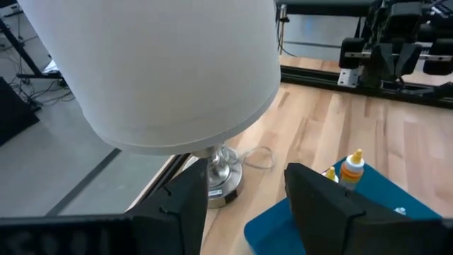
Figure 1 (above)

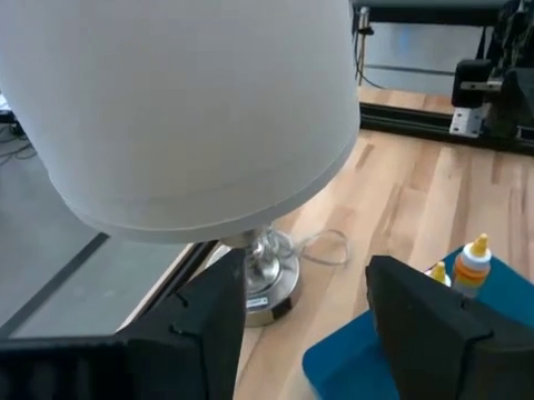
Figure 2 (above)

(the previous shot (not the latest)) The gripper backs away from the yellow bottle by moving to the left.
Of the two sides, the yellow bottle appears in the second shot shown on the right.
